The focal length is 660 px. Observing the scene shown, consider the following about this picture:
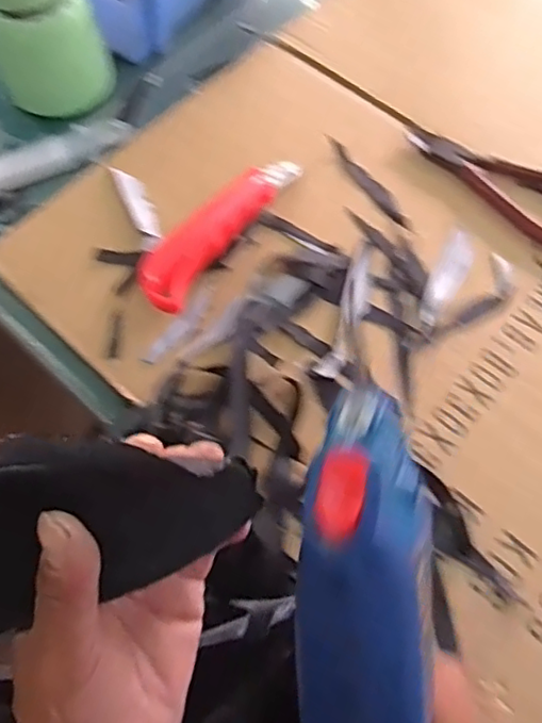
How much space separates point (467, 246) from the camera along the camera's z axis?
449 mm

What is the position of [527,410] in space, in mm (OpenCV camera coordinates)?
(153, 27, 402)

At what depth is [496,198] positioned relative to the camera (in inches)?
18.47

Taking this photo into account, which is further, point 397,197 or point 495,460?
point 397,197

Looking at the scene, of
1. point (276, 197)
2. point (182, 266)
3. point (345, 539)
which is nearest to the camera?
point (345, 539)

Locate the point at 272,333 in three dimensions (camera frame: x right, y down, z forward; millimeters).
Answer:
(0, -19, 411)

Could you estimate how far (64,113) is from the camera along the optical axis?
0.52 metres

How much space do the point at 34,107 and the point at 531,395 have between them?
1.407ft

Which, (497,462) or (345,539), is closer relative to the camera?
(345,539)

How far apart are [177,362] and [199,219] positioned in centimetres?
9.6

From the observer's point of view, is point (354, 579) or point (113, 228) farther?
point (113, 228)

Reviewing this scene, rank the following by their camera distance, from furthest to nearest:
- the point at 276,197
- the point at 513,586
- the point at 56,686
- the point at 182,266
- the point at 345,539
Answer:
the point at 276,197 > the point at 182,266 > the point at 513,586 > the point at 56,686 > the point at 345,539

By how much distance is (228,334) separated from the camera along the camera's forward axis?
419mm

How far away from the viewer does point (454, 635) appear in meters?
0.35

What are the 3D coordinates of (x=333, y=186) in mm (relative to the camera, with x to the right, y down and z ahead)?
(45, -127, 470)

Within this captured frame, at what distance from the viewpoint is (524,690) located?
1.134 ft

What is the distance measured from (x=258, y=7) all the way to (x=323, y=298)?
0.31m

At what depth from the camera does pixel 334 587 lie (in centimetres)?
20.0

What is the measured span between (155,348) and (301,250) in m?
0.12

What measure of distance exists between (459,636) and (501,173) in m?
0.31

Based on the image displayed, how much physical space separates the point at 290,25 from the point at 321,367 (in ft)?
1.09

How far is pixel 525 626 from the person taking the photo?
356 millimetres

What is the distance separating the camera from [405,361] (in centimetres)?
41.4
